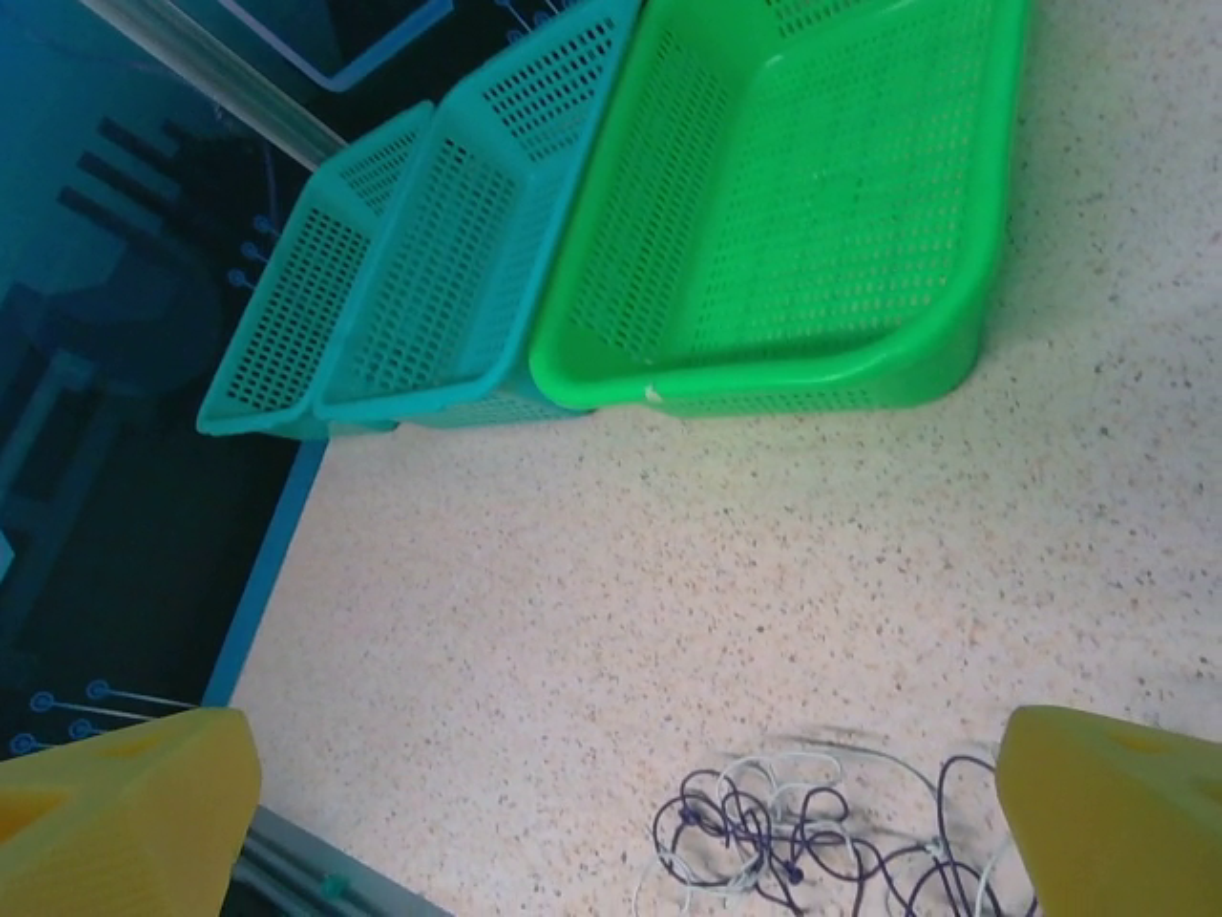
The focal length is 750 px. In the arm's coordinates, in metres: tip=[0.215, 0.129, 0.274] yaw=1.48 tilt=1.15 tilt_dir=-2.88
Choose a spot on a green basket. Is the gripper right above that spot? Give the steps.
Green basket: at (783, 239)
Going straight down, the gripper lands at: (1074, 864)
Gap right in the picture ≈ -0.060 m
Gap up in the picture ≈ 0.361 m
Picture right, in the arm's axes = (cos(yaw), sin(yaw)) = (cos(1.48), sin(1.48)) = (0.091, 0.996)
Picture up, in the arm's axes = (-sin(yaw), cos(yaw)) = (-0.996, 0.091)
Move = gap right × picture right + gap up × picture up = -0.060 × (0.091, 0.996) + 0.361 × (-0.996, 0.091) = (-0.365, -0.027) m
Goal = tip + move = (0.215, 0.129) + (-0.365, -0.027) = (-0.150, 0.102) m
Distance to move = √((-0.365)² + (-0.027)²) = 0.366 m
Lined up (within 0.02 m)? 0.366 ≥ 0.02, so no
